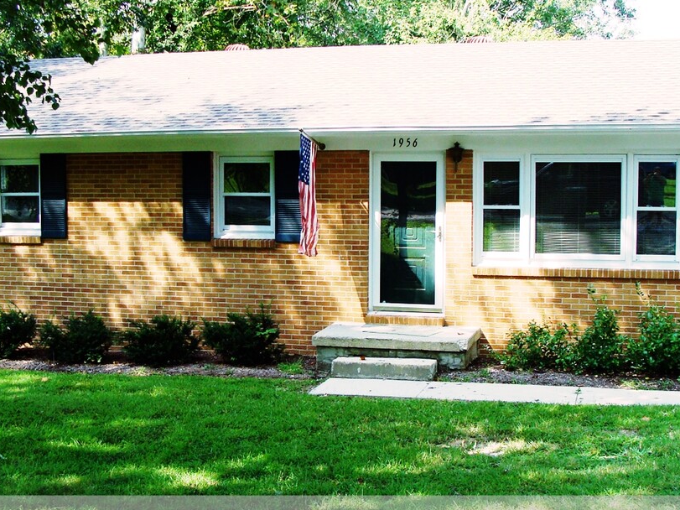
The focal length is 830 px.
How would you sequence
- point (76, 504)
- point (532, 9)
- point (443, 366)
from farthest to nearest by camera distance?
point (532, 9)
point (443, 366)
point (76, 504)

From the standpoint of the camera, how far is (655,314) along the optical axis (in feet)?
32.3

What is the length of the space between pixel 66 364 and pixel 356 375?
401cm

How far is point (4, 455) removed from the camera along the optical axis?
240 inches

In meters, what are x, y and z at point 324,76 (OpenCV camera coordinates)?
(-0.25, -2.77, 12.96)

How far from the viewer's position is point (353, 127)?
34.2ft

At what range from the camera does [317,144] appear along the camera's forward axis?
10.9 metres

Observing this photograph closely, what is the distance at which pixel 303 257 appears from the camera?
441 inches

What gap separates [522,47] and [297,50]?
4.00 m

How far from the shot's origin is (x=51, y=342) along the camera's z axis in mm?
11097

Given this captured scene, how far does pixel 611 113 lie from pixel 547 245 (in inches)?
69.7

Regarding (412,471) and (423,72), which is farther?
(423,72)

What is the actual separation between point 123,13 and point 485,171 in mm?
13739

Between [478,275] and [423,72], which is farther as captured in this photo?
[423,72]

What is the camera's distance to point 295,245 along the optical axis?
36.8ft

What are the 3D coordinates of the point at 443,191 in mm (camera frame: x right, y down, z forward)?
(1349, -823, 10860)

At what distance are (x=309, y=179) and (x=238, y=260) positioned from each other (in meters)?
1.81

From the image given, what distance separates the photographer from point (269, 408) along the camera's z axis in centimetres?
765

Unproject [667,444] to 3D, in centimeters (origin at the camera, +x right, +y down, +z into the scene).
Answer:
(246, 143, 632)

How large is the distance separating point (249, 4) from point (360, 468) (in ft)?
66.2

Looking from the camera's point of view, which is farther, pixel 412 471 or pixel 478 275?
pixel 478 275

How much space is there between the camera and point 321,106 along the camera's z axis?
1140 cm

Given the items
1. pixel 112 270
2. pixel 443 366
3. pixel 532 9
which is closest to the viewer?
pixel 443 366
